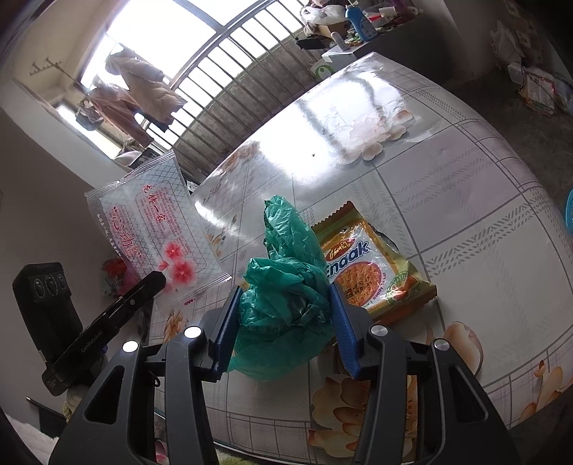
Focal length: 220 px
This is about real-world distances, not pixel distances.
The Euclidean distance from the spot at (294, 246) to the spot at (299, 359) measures 6.4 cm.
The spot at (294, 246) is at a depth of 12.6 cm.
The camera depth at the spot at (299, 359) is 10.6 cm.
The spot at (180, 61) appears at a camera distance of 156.0 cm.
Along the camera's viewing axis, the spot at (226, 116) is 205.3 cm out.
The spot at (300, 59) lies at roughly 166.7 cm from the camera.
